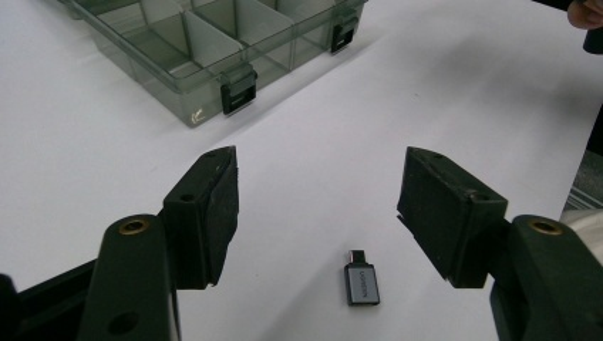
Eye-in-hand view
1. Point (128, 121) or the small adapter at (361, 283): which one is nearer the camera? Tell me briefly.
The small adapter at (361, 283), by the look of it.
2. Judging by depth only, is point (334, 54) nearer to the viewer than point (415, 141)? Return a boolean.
False
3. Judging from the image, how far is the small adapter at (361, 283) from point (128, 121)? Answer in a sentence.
That's roughly 7.0 inches.
